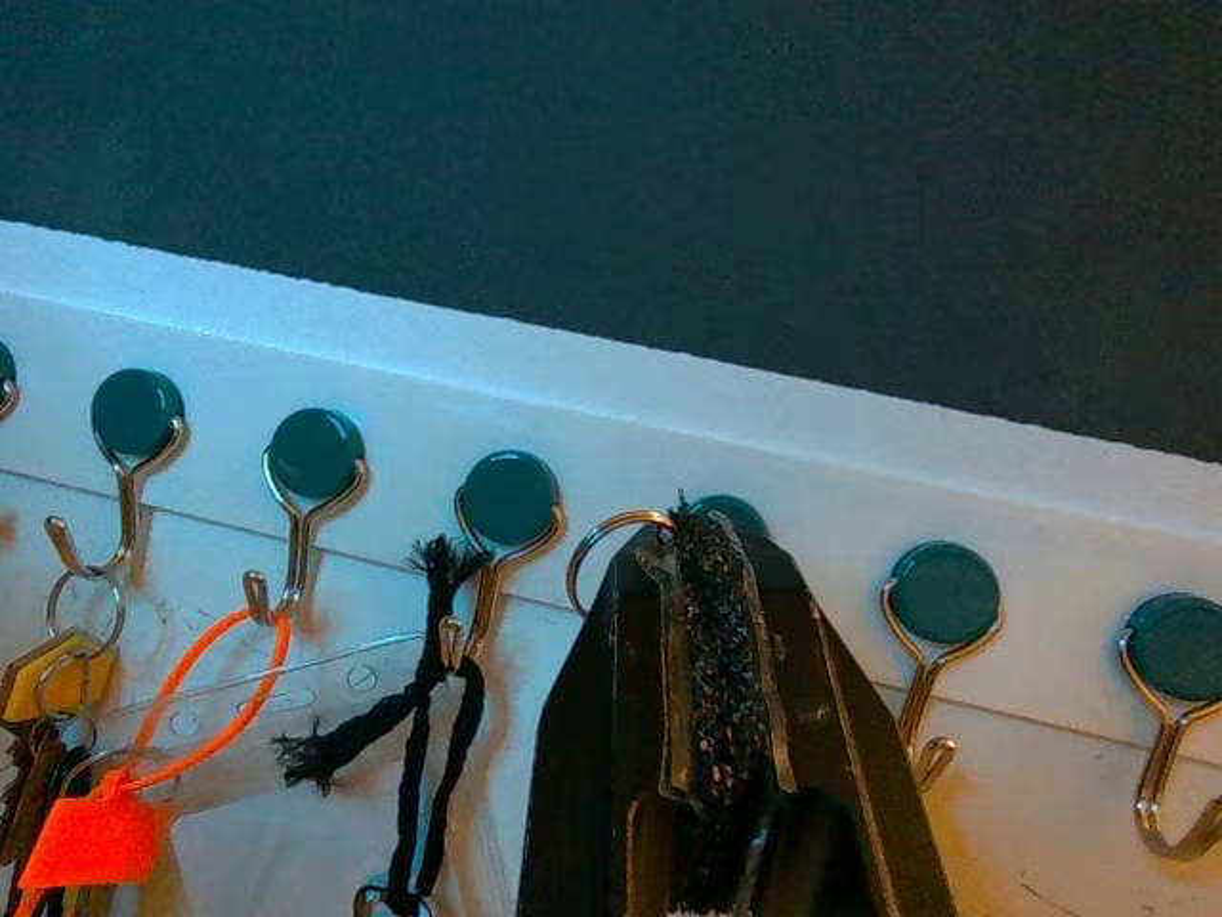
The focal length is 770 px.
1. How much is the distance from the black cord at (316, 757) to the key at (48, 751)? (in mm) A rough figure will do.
about 55 millimeters
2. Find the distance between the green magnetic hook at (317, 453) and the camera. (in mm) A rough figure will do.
about 155 millimeters
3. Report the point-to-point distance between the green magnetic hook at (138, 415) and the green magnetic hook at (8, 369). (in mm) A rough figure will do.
about 35 millimeters
